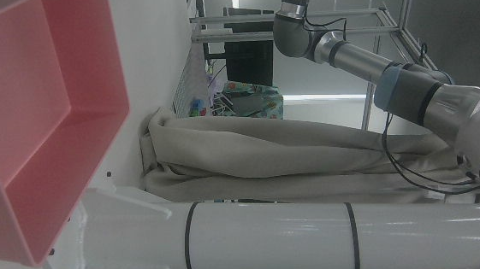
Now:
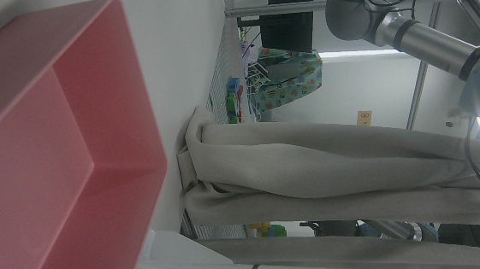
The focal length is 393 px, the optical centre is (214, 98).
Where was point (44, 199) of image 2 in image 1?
[33, 114]
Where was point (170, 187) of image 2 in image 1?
[132, 163]
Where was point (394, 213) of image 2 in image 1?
[323, 192]
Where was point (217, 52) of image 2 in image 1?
[183, 69]
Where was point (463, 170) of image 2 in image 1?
[380, 158]
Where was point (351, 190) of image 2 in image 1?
[287, 170]
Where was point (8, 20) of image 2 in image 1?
out of view
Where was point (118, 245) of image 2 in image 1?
[88, 151]
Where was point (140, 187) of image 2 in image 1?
[107, 121]
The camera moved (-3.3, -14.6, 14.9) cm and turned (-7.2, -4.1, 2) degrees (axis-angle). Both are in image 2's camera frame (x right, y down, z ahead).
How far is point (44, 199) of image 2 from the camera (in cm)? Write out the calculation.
Match in image 1: (33, 114)
Lens distortion: small
Without the rotation = (33, 114) rotated by (7.2, 4.1, -2) degrees = (66, 70)
Shift in y = 70 − 199 = -129 px
Pixels from centre = 70 − 98 = -28 px
Depth = (focal length × move down − pixels from centre × move ahead) ÷ shift = (393 × (-14.6) − (-28) × 14.9) ÷ (-129) = (-5737.8 − (-417.2)) ÷ (-129) = -5320.6 ÷ (-129) = 41.2 cm
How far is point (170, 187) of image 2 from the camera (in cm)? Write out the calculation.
Match in image 1: (132, 163)
Lens distortion: small
Without the rotation = (132, 163) rotated by (7.2, 4.1, -2) degrees = (163, 115)
Shift in y = 115 − 187 = -72 px
Pixels from centre = 115 − 98 = 17 px
Depth = (focal length × move down − pixels from centre × move ahead) ÷ shift = (393 × (-14.6) − 17 × 14.9) ÷ (-72) = (-5737.8 − 253.3) ÷ (-72) = -5991.1 ÷ (-72) = 83.2 cm
